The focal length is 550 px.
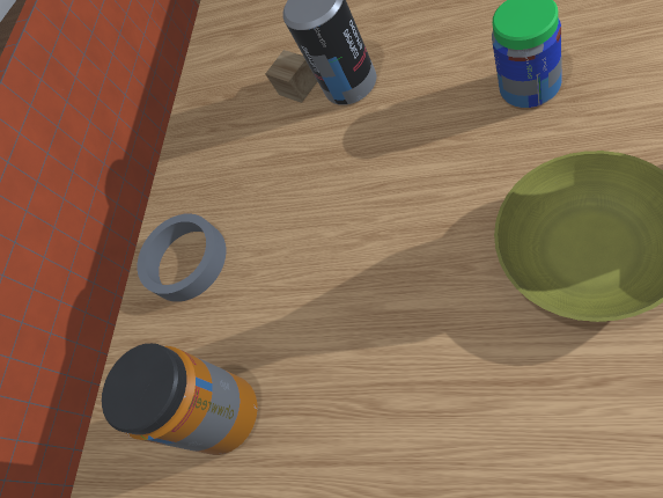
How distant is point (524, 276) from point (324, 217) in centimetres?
22.2

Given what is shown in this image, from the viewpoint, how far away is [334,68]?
594mm

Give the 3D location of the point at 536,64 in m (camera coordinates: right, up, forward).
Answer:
(0.189, 0.170, 0.496)

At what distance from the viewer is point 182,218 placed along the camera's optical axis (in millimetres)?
630

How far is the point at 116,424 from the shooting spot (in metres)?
0.417

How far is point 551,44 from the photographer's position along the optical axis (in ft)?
1.587

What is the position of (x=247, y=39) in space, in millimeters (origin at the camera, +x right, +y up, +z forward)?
(-114, 287, 769)

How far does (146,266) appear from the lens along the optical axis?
0.620 metres

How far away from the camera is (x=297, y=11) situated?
1.837 ft

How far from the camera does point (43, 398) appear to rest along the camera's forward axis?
0.679m

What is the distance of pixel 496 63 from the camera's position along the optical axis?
20.65 inches

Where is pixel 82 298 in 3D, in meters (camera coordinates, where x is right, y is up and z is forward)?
(-0.324, -0.065, 0.748)

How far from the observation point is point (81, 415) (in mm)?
728
